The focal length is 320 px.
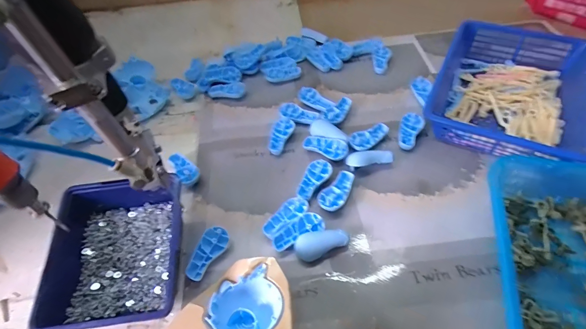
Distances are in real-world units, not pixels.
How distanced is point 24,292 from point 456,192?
0.580m

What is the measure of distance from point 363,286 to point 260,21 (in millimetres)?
685

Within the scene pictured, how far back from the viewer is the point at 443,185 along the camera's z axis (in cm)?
45.6

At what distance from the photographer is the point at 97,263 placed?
396mm

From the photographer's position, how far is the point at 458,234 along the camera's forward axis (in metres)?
0.405

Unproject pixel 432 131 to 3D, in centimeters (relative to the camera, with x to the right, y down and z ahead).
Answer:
(21.8, -5.2, 50.9)

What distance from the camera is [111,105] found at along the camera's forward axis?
0.688ft

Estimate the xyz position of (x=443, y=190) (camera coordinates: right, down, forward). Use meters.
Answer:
(0.209, 0.036, 0.451)

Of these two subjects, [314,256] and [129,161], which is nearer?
[129,161]

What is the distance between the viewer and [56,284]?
0.361 metres

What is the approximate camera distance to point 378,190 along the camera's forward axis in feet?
1.498

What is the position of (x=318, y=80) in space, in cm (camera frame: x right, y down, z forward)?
(4.9, -16.0, 61.7)

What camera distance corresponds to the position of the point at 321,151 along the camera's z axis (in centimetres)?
50.0

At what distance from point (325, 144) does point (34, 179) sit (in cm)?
47.3

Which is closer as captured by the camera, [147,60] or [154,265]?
[154,265]

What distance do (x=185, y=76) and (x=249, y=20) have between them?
28.2 centimetres

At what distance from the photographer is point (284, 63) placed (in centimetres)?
62.9

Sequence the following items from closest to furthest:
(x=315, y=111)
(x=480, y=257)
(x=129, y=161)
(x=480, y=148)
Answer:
(x=129, y=161), (x=480, y=257), (x=480, y=148), (x=315, y=111)

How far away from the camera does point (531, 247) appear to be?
376 millimetres

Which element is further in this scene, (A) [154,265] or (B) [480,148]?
(B) [480,148]

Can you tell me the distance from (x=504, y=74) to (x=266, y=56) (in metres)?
0.429

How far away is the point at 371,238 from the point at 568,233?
0.752 feet

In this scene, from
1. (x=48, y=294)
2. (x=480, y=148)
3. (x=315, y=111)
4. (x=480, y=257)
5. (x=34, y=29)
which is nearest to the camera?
(x=34, y=29)
